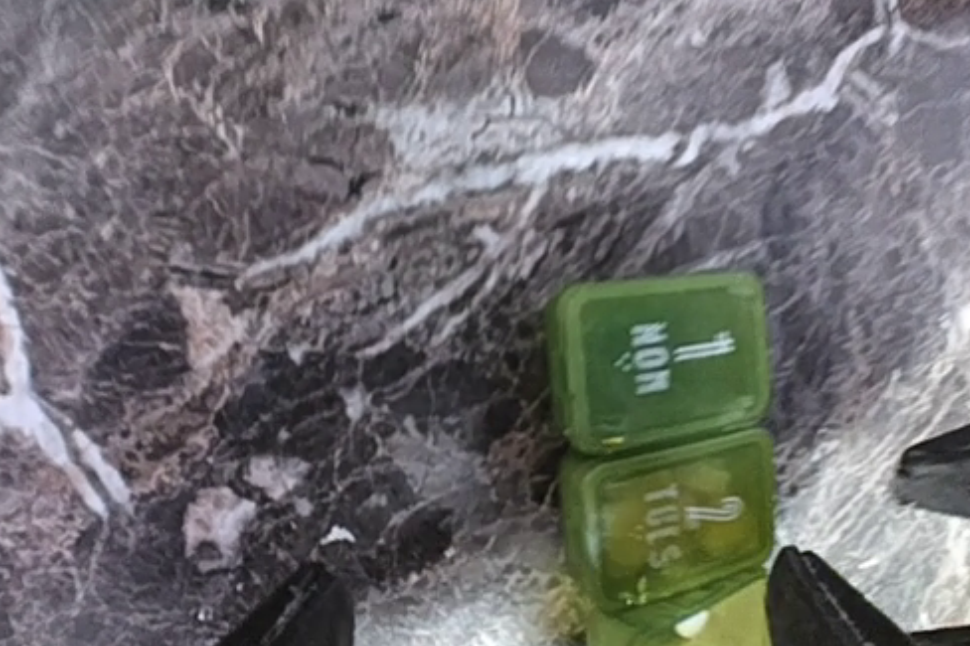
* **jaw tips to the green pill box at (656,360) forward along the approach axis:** 3 cm
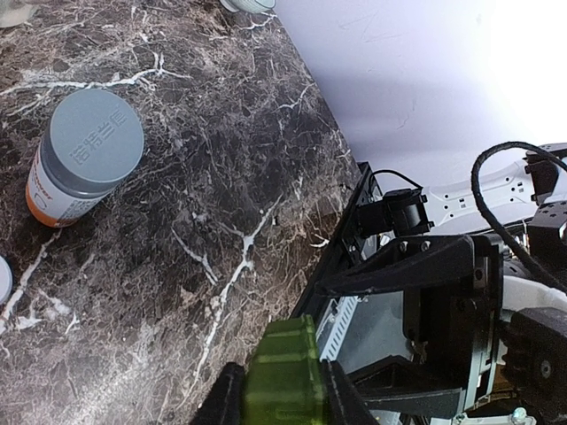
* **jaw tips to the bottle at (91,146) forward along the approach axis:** 6 cm
